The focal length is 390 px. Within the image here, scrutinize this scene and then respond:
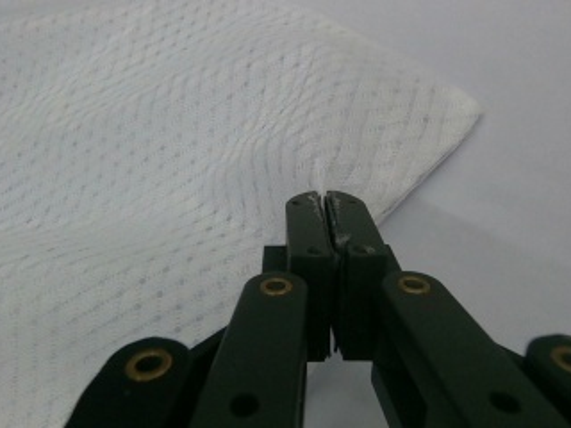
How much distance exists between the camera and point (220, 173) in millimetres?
154

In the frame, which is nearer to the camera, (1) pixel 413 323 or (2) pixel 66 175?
(1) pixel 413 323

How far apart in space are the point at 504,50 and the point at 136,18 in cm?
16.0

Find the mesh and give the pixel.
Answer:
(143, 134)

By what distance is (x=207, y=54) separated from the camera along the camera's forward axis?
177 mm

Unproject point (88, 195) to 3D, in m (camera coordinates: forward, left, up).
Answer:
(0.168, 0.084, 0.008)

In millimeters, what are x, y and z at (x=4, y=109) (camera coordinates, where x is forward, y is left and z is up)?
(188, 133, 50)

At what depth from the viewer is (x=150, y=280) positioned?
5.19 inches

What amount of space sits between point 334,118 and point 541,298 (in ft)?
0.299

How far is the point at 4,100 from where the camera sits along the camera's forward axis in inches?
7.41

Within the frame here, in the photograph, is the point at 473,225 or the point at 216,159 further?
the point at 216,159

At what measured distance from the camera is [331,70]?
0.526ft

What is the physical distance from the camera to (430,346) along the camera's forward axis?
0.055 m

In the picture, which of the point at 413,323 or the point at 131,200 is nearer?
the point at 413,323

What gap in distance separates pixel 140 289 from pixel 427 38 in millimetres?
142

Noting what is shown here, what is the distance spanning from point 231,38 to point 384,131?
89 mm

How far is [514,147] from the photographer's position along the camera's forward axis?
4.98 inches

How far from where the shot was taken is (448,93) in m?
0.138
